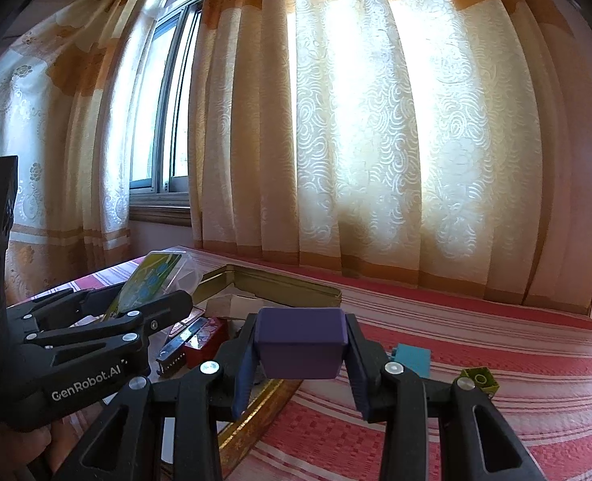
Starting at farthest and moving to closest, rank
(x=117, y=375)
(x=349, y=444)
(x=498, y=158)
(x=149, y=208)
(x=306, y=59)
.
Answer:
(x=149, y=208)
(x=306, y=59)
(x=498, y=158)
(x=349, y=444)
(x=117, y=375)

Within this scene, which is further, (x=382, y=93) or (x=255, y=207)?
(x=255, y=207)

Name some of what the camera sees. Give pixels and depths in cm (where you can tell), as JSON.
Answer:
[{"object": "red box", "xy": [206, 344], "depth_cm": 21.6}, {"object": "floss-pick box", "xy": [152, 281], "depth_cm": 14.2}, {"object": "teal brick", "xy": [414, 360], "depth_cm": 20.4}, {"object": "yellow-green brick", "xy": [480, 380], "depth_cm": 15.2}, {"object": "red-striped tablecloth", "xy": [538, 426]}, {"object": "purple block", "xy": [301, 348], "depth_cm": 9.2}]

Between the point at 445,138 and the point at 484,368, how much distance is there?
1.265 feet

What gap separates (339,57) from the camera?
1.399ft

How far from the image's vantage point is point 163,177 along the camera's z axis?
867 millimetres

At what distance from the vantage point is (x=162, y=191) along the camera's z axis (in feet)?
2.878

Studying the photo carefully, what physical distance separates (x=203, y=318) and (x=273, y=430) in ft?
0.522

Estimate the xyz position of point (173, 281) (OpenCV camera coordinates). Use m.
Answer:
(-0.079, 0.025, 0.145)

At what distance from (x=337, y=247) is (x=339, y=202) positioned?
94 mm

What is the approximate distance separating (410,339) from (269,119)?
0.480 m

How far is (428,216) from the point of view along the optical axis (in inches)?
16.67

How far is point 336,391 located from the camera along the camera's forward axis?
0.669ft

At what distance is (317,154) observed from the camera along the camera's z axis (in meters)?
0.453

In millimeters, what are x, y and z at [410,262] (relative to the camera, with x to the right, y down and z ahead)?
(222, 41, 445)

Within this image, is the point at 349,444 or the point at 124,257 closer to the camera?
the point at 349,444

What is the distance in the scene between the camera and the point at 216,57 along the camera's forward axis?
493 millimetres

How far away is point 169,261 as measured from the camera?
0.506 feet
